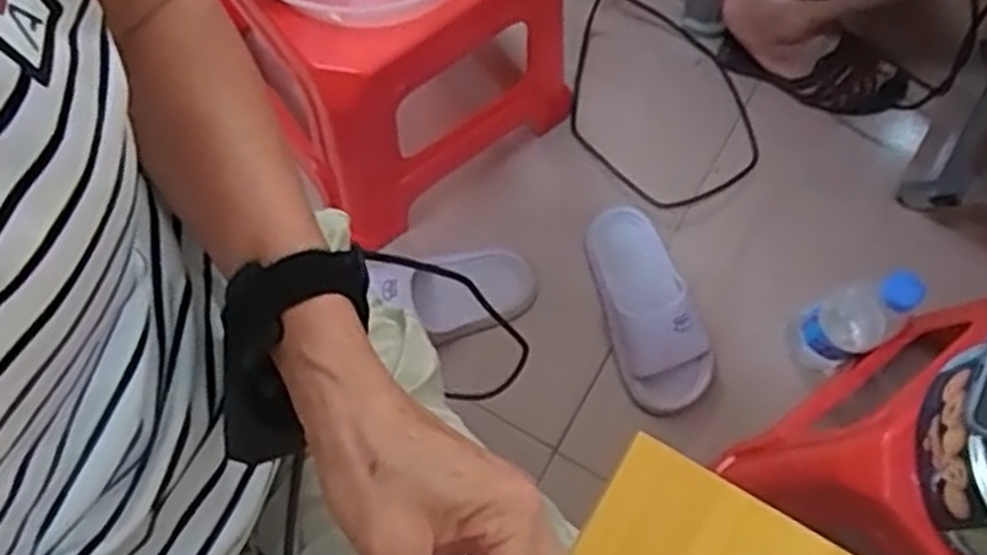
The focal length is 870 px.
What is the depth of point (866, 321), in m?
0.80
